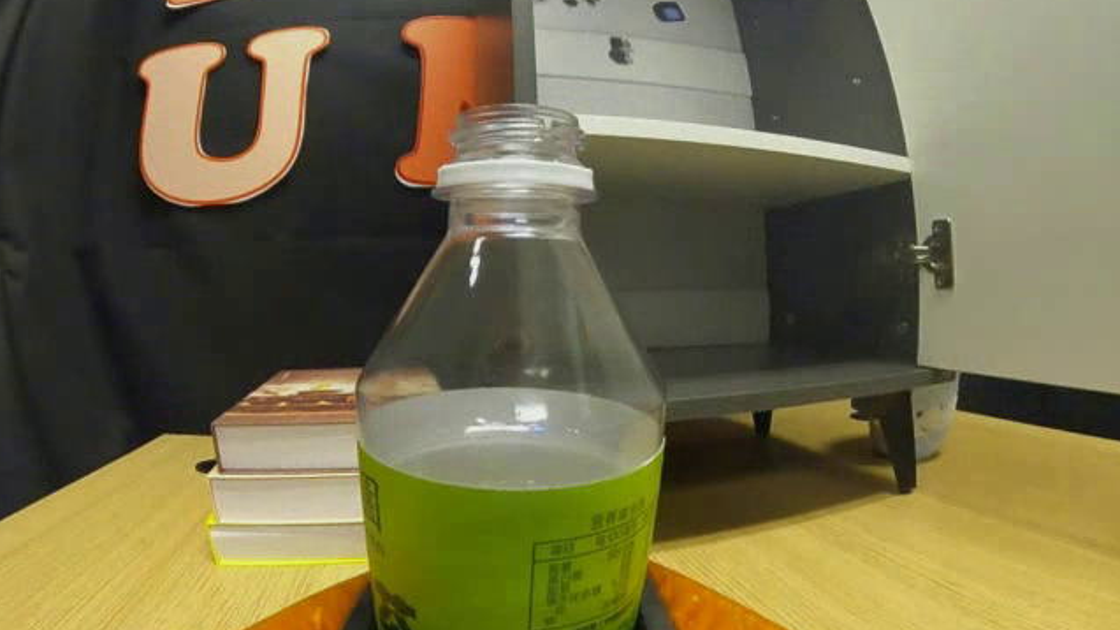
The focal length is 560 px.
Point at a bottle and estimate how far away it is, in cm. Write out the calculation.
Location: (510, 396)
Edge pixels: (361, 459), (660, 459)
Span in pixels = 660 - 361 = 299 px
Real span: about 5.6 cm
Distance = focal length * real span / span in pixels = 560 * 5.6 / 299 = 10.5 cm
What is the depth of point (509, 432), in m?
0.093
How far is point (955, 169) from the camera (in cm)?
33.8
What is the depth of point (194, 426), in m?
0.775
